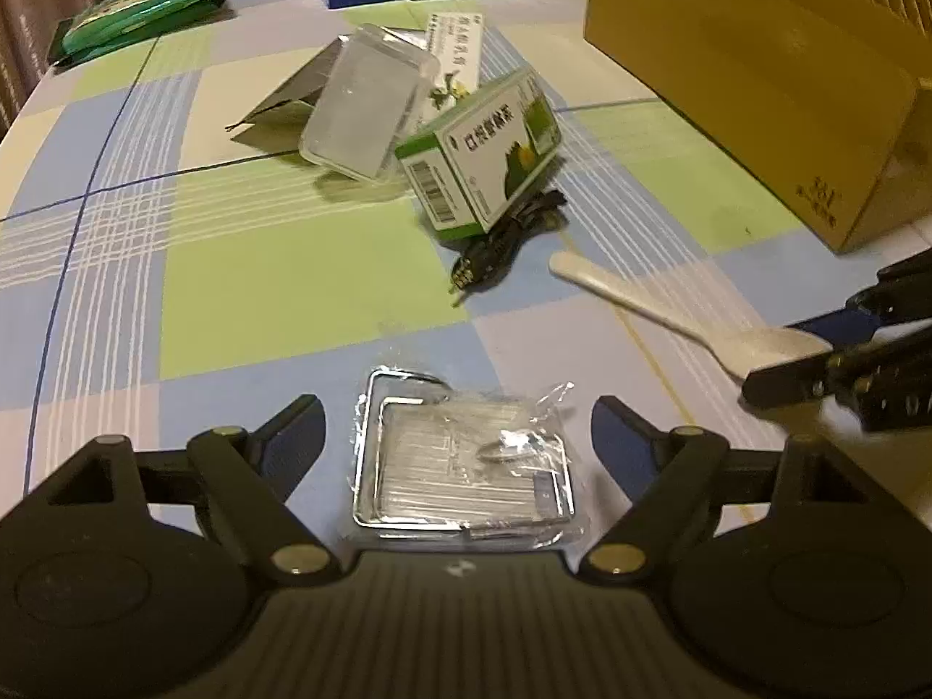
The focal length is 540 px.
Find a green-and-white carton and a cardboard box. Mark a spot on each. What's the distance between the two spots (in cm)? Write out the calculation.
Green-and-white carton: pixel (478, 155), depth ≈ 26.4 cm
Cardboard box: pixel (820, 90), depth ≈ 26.3 cm
Offset across the image ≈ 21.7 cm
Depth offset = 26.4 - 26.3 = 0.1 cm
Straight-line distance = sqrt(offset across the image^2 + depth offset^2) = sqrt(21.7^2 + 0.1^2) = 21.7 cm
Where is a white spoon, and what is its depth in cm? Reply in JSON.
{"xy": [744, 352], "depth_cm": 23.0}
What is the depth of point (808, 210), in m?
0.303
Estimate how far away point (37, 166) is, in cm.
33.0
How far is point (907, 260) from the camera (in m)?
0.190
